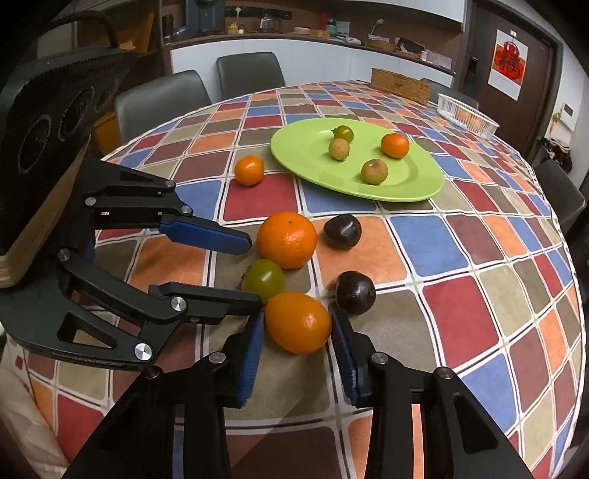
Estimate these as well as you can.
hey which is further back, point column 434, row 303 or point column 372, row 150 point column 372, row 150
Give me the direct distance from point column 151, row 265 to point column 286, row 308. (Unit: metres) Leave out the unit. 0.12
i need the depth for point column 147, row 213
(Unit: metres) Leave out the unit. 0.11
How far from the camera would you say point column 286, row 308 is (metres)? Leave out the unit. 0.11
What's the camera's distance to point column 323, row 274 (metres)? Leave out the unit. 0.16
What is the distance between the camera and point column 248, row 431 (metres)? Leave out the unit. 0.09
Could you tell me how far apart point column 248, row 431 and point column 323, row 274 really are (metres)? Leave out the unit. 0.11
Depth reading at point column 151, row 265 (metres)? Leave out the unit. 0.16
